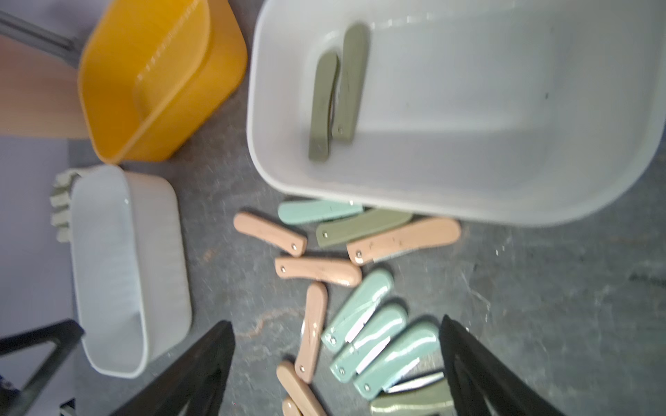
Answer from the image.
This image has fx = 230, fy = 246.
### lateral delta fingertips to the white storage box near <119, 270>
13.2 inches left.

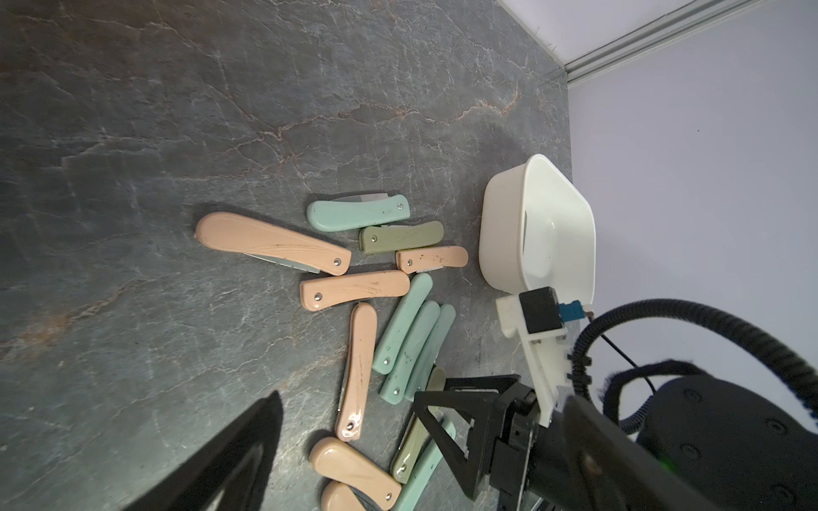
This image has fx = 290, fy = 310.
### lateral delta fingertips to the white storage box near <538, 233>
8.2 inches right.

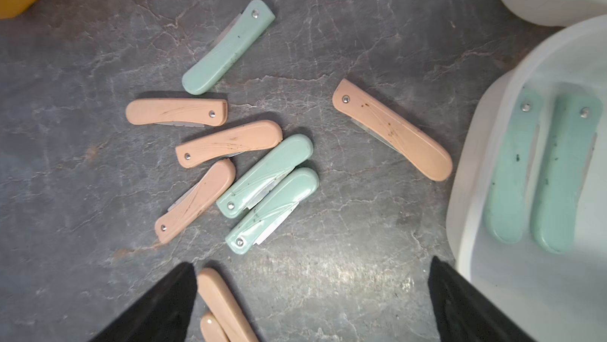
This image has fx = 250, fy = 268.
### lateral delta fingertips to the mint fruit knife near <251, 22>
1.9 inches left.

